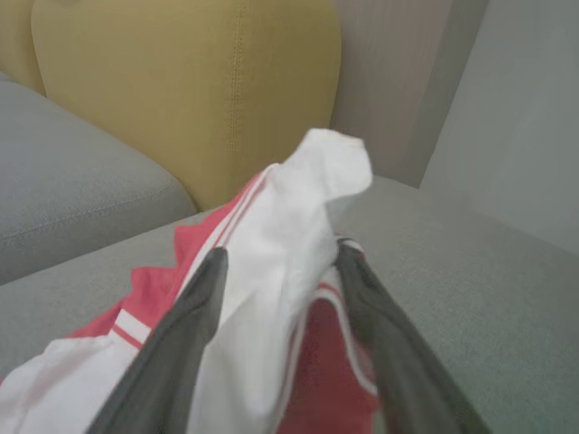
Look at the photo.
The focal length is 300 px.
Point (506, 364) appears at a camera distance of 222 mm.
Relative to the camera, point (20, 305) sits at a depth of 210 mm.
The camera is separated from point (306, 114) by 587 mm.
Taking depth into account, point (139, 141) and point (80, 222) are 332 mm apart.
Between point (316, 20) and point (139, 141), the one that lies farther from the camera is point (139, 141).
A straight line from point (316, 20) to point (20, 305) would be 571 mm long.
The image puts point (80, 222) at a depth of 394 mm.
